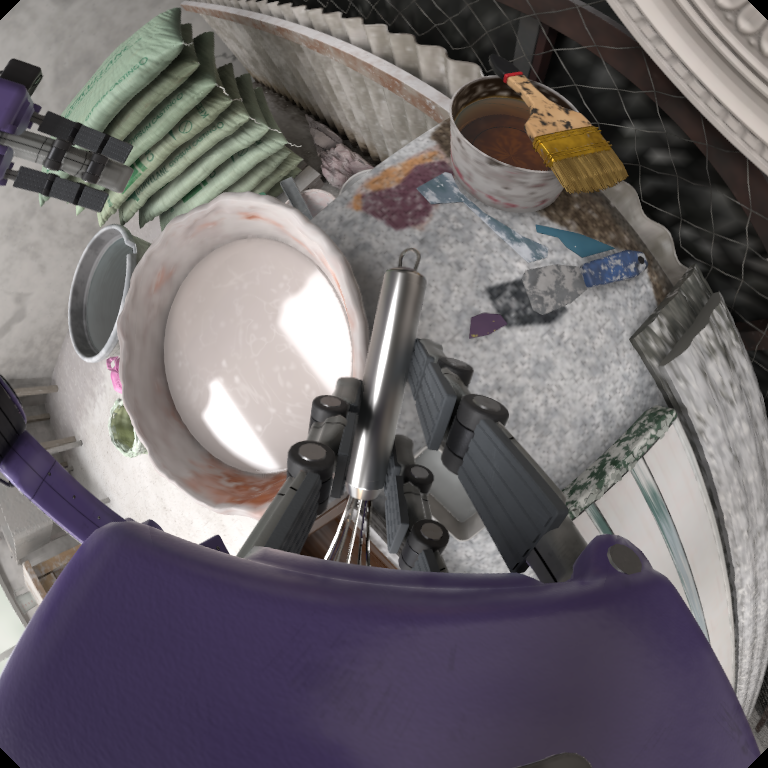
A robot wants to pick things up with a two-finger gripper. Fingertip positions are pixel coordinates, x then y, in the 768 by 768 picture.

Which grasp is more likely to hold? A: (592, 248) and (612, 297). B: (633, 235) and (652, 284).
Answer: A

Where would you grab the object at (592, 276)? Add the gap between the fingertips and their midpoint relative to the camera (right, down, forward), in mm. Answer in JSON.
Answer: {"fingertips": [[604, 247], [621, 291]], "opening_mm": 53, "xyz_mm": [253, -126, 272]}

